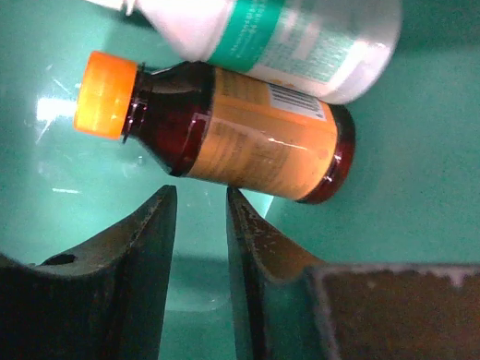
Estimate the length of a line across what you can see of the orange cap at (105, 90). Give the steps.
Actual span ≈ 2.5 cm
Edges: (95, 134), (114, 57)
Apparent span = √((114 − 95)² + (134 − 57)²) = 79 px
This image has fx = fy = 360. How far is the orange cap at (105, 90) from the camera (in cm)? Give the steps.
Depth = focal length × actual span / apparent span = 360 × 2.5 / 79 = 11.4 cm
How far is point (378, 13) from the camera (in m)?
0.11
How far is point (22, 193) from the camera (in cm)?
16.7
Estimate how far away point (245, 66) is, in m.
0.12
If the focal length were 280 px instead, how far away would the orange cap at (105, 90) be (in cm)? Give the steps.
Depth = focal length × actual span / apparent span = 280 × 2.5 / 79 = 8.9 cm
